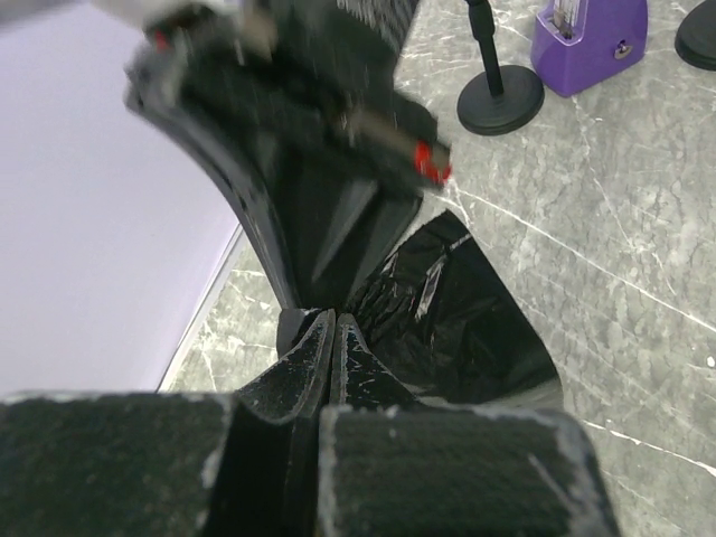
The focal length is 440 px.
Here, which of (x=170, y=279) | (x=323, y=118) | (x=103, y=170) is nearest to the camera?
(x=323, y=118)

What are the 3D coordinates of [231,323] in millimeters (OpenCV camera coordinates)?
(-175, 73, 612)

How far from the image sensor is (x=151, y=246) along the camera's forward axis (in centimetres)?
60.0

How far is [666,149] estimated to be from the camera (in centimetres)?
46.1

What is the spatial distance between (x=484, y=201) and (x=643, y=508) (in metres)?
0.335

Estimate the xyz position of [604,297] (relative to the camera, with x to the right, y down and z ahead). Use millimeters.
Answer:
(242, 25, 425)

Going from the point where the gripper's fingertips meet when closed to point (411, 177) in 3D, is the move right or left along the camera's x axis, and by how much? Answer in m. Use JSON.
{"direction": "right", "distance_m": 0.025}

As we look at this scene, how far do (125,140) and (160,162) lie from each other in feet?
0.181

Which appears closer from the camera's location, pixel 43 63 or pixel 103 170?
pixel 43 63

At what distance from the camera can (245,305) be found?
2.019 feet

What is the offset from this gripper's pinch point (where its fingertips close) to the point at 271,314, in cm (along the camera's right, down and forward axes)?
(-10.9, 4.1, 44.0)

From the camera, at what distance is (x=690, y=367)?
0.372m

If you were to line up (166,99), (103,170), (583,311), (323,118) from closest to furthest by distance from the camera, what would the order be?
(166,99) → (323,118) → (583,311) → (103,170)

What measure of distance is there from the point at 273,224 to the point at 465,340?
85 mm

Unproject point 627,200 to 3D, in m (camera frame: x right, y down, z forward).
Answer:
(0.284, -0.074, 0.455)

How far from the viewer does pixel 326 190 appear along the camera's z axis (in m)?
0.160

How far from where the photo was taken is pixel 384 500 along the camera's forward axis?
0.030 metres

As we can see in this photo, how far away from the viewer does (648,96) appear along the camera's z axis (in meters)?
0.495

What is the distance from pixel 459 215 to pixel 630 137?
0.204 metres

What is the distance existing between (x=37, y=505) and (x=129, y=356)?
0.649 m

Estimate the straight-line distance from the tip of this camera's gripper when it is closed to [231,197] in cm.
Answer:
6.1

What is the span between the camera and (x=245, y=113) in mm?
121

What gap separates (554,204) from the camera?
48.7 cm

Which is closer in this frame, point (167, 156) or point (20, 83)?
point (20, 83)

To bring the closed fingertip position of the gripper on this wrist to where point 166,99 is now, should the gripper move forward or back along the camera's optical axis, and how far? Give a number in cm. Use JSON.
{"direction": "back", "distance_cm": 3.8}

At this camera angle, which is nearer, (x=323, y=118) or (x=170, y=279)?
(x=323, y=118)

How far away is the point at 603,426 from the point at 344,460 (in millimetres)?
428
